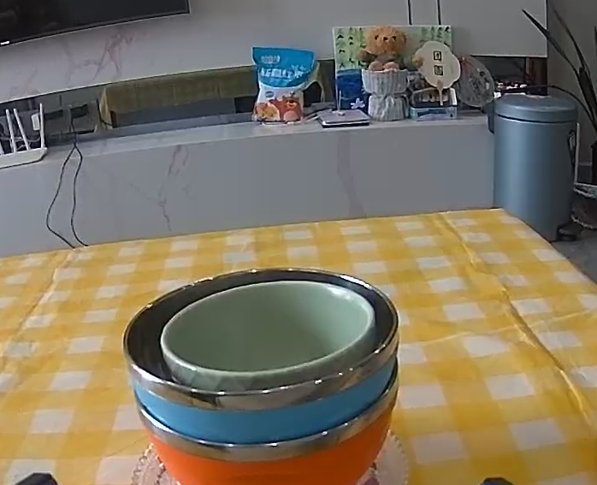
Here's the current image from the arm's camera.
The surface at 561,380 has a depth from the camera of 41.8 cm.
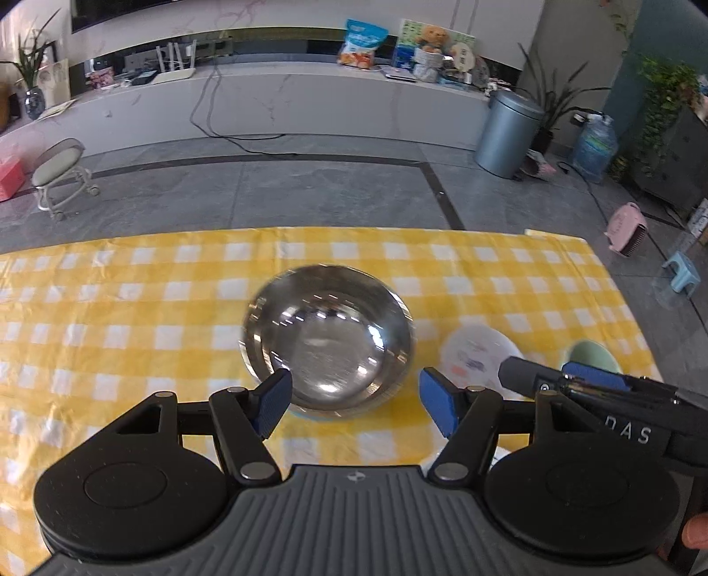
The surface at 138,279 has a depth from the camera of 31.8 cm.
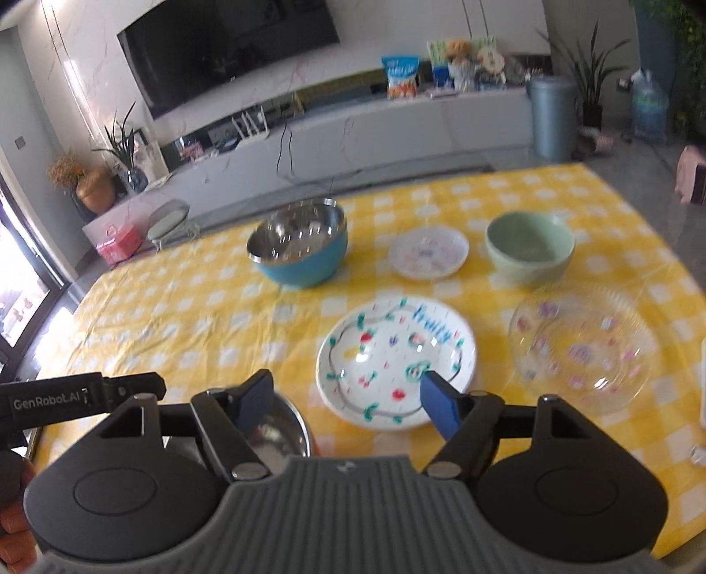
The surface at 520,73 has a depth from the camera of 129.9 cm.
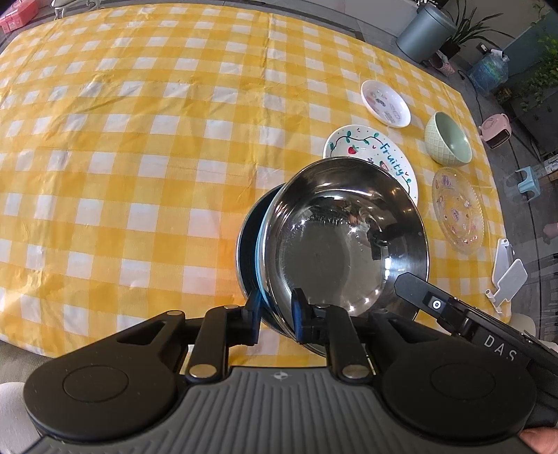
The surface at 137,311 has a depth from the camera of 20.6 cm.
